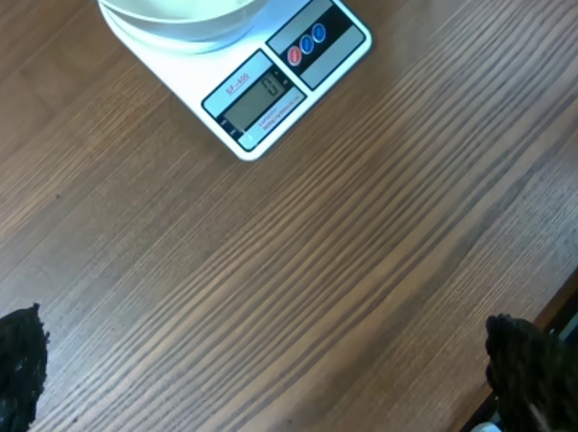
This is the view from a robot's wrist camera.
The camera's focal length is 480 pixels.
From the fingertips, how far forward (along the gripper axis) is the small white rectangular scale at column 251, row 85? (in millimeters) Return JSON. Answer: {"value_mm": 297}
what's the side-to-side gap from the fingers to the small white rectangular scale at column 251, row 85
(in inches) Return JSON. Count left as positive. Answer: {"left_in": 0.8}
